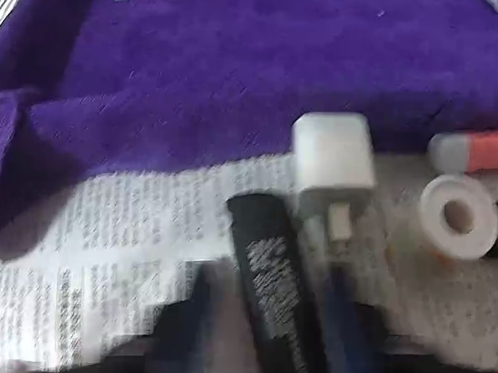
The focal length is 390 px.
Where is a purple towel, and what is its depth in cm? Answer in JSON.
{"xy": [324, 52], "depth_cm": 17.7}
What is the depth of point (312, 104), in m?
0.126
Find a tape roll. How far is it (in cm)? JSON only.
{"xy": [460, 216], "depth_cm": 11.0}
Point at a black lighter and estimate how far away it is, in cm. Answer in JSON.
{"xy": [279, 305], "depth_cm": 11.0}
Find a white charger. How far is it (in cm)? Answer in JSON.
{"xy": [333, 160], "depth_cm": 12.1}
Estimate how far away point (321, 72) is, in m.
0.170
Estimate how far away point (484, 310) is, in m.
0.118
